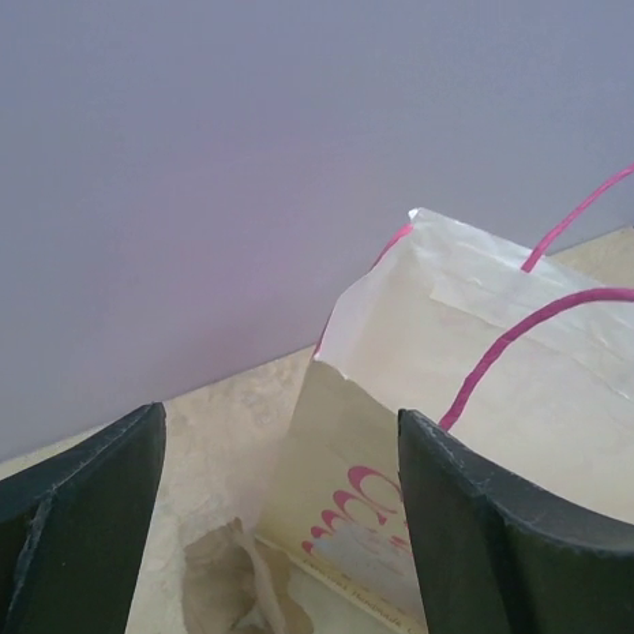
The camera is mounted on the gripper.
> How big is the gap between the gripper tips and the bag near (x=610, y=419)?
24.1 centimetres
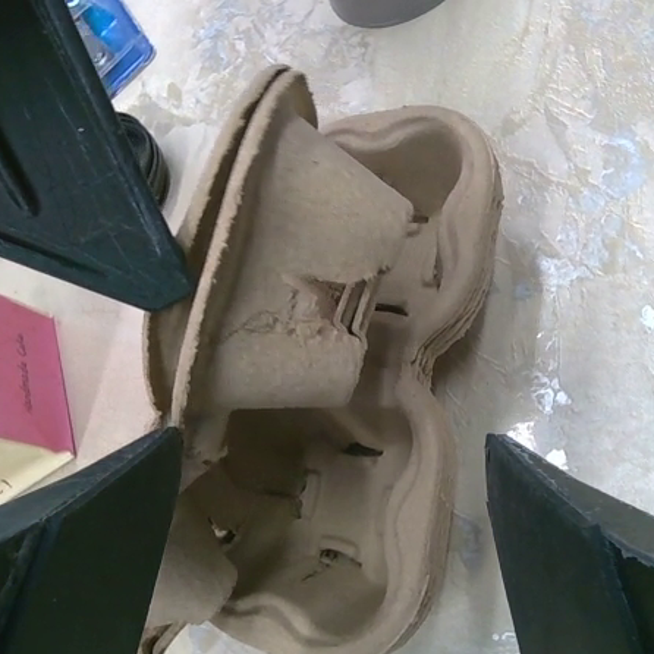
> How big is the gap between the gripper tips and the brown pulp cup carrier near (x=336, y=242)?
5.3 centimetres
